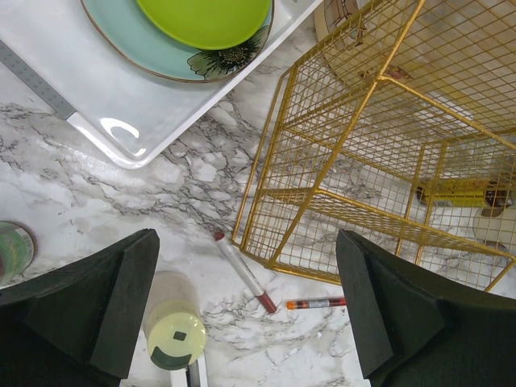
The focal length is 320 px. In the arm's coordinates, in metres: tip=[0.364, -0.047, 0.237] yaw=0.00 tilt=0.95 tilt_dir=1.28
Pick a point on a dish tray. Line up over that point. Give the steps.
Dish tray: at (105, 105)
Spot straight below the gripper: (181, 217)
Offset right in the picture ≈ -0.079 m
Offset up in the picture ≈ 0.117 m
Picture right, in the arm's axes = (cos(yaw), sin(yaw)) = (cos(0.00), sin(0.00)) = (1.000, 0.000)
Picture up, in the arm's axes = (-sin(yaw), cos(yaw)) = (0.000, 1.000)
Move = offset right * picture right + offset up * picture up = -0.079 * (1.000, 0.000) + 0.117 * (0.000, 1.000) = (-0.079, 0.117) m
Target = tip + move = (0.364, -0.047) + (-0.079, 0.117) = (0.285, 0.070) m
Distance to move = sqrt((-0.079)^2 + 0.117^2) = 0.141 m
Lined up before moving (within 0.02 m)? 0.141 >= 0.02, so no
